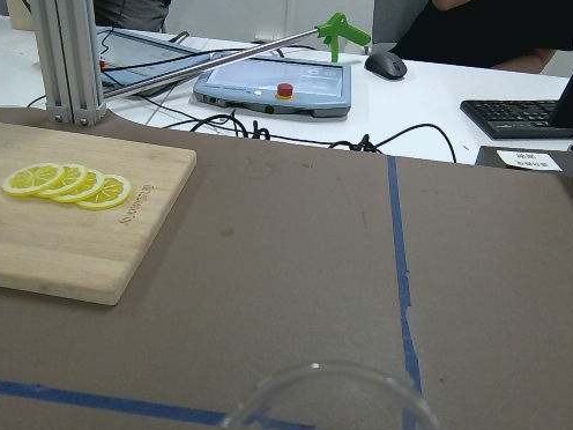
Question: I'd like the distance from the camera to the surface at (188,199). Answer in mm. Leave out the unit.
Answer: 565

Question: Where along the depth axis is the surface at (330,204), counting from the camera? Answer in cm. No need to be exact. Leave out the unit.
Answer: 58

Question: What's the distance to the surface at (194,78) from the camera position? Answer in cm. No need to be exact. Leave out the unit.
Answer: 109

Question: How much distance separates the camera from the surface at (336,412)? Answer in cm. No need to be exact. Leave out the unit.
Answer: 37

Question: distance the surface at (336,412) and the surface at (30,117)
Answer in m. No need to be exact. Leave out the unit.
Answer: 0.53

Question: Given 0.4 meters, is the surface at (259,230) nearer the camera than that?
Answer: No

